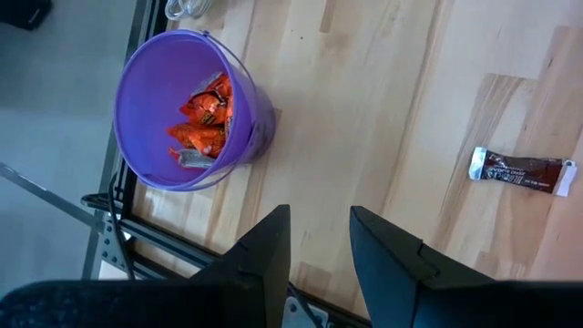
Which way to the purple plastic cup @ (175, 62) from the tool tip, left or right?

left

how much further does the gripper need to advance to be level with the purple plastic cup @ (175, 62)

0.232 meters

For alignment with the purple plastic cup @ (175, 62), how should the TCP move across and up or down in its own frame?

left by 0.137 meters / up by 0.053 meters

